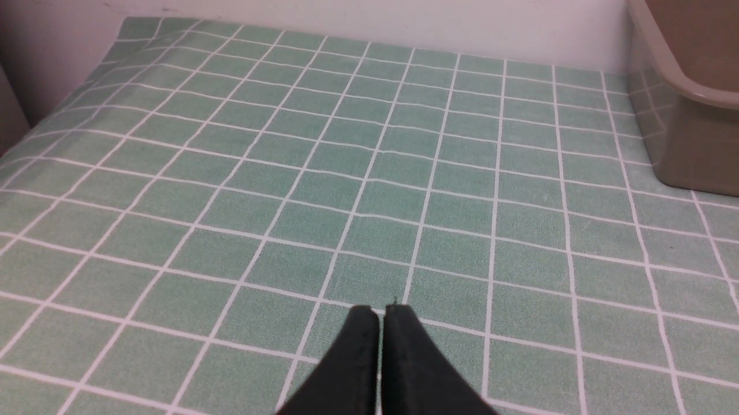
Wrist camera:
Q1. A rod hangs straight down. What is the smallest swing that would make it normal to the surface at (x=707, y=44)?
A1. 82°

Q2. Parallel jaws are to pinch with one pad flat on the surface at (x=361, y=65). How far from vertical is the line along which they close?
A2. 0°

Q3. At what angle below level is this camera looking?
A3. 41°

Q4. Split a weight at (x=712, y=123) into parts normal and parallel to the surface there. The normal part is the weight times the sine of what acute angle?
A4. 14°

